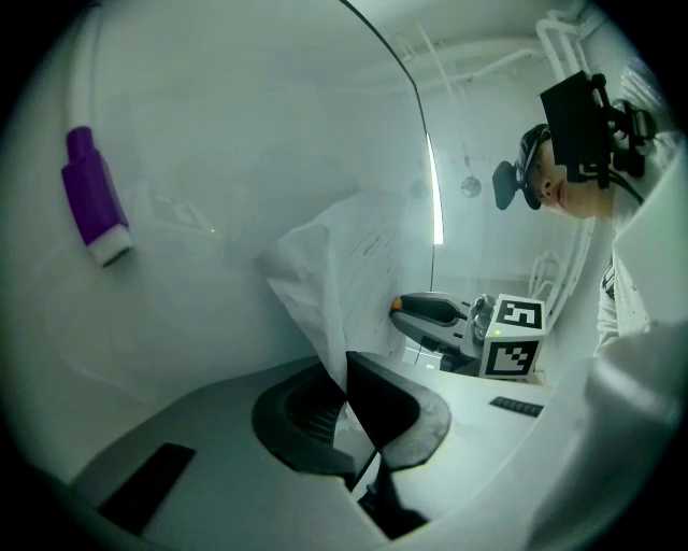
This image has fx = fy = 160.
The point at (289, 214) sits 9.0 cm from the camera.
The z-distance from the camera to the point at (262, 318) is 8.4 cm.
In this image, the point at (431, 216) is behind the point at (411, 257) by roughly 21.2 cm.
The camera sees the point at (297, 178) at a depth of 9.1 cm.
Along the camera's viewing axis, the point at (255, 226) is 7.6 cm out.
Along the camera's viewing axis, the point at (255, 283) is 9.5 cm out.
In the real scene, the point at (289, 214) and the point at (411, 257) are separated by 27.5 cm, point to point.
